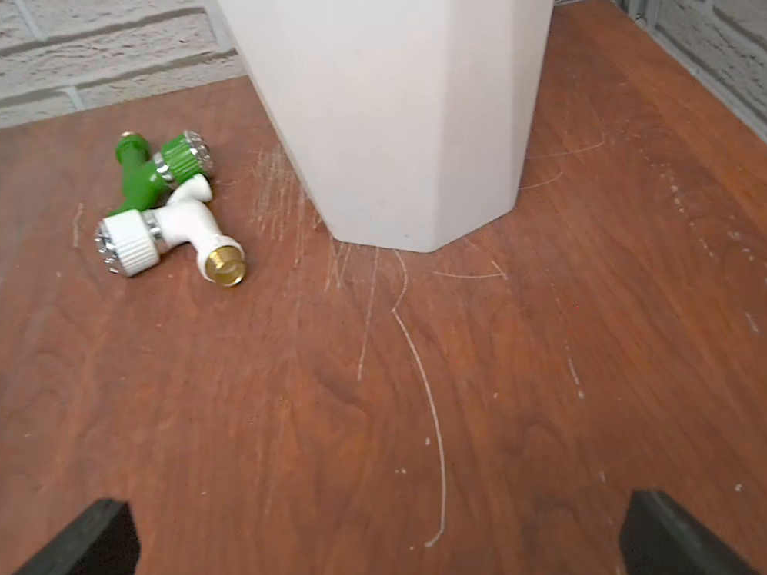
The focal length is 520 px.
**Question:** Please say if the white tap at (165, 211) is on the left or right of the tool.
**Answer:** left

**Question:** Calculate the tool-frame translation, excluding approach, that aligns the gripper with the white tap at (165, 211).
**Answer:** left by 14.8 cm and down by 5.4 cm

